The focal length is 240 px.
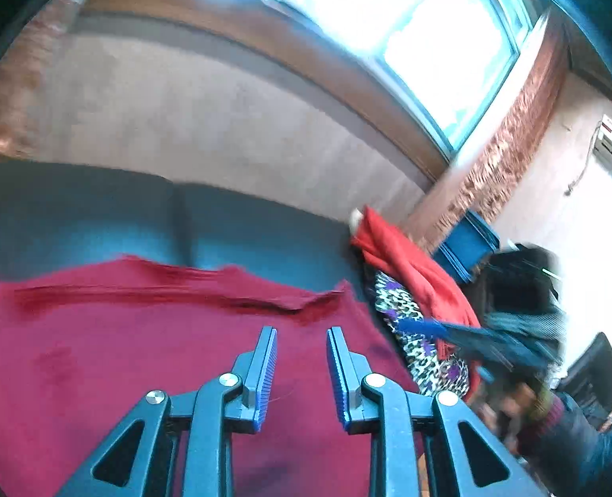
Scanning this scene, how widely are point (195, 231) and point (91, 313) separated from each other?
199mm

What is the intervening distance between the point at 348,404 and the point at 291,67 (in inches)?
24.85

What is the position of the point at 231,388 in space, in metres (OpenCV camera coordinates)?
(-0.025, 0.047, 0.070)

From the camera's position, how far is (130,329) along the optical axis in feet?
0.477

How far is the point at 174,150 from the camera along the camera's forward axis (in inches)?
19.36

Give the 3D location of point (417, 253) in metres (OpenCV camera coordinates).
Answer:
(0.273, 0.008, 0.559)

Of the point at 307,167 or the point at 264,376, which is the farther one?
the point at 307,167

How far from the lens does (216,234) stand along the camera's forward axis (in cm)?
34.0

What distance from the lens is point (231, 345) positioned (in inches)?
7.39

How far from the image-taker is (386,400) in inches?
2.55

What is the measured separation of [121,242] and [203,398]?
245 millimetres

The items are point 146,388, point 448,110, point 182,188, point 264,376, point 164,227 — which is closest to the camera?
point 264,376

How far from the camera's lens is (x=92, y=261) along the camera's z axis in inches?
7.13

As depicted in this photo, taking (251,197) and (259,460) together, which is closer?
(259,460)

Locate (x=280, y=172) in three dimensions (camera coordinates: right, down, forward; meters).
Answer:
(-0.071, -0.214, 0.670)

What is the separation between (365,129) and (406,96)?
227 millimetres

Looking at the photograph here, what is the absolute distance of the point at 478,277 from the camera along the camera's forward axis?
89.5 cm

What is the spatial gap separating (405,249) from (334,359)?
484mm

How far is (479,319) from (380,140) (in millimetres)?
776

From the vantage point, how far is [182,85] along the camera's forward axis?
39.7 cm

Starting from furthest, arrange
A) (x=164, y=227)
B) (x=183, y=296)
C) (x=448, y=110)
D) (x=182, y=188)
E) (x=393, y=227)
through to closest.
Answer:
(x=448, y=110) → (x=393, y=227) → (x=182, y=188) → (x=164, y=227) → (x=183, y=296)

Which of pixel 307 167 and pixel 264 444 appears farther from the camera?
pixel 307 167

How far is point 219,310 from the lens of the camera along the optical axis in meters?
0.210
